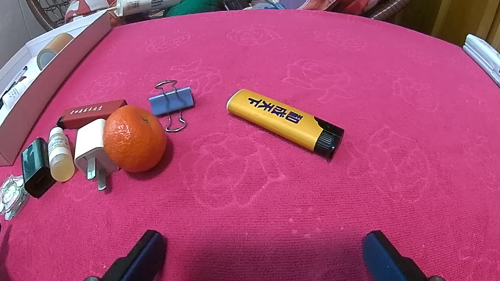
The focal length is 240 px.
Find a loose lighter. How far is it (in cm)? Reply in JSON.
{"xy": [286, 123], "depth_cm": 14.4}
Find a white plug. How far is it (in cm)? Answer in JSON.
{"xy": [92, 147], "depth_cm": 11.5}
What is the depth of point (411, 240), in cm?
11.0
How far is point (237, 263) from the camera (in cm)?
10.7
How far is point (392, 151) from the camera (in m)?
0.147
